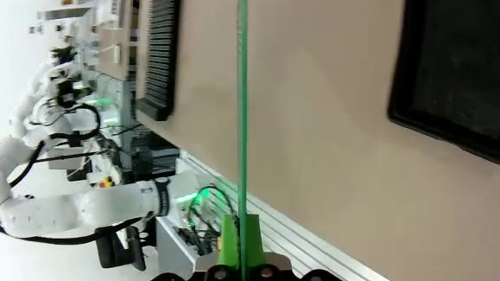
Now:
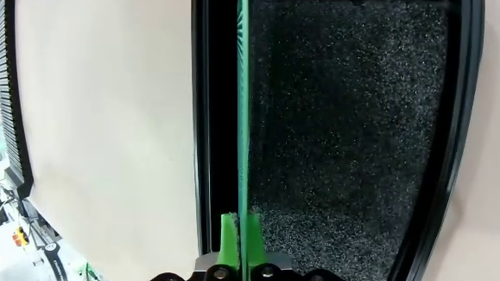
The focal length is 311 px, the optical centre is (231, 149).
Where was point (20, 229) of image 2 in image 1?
[108, 178]
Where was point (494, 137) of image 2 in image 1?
out of view
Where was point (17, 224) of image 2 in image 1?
[106, 174]
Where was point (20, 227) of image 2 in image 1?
[108, 177]
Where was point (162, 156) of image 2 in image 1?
[354, 57]
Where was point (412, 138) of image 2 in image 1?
out of view
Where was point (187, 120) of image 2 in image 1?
[381, 31]
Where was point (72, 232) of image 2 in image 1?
[214, 147]
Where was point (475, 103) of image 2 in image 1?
out of view
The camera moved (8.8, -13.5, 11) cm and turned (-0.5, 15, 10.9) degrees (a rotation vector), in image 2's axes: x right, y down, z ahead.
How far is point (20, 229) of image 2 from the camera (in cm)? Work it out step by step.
Match in image 1: (108, 178)
Lens distortion: too large to triangulate
Estimated depth ≈ 174.7 cm
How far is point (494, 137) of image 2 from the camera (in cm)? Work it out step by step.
Match in image 1: out of view, so can't triangulate
Estimated depth ≈ 10.0 cm
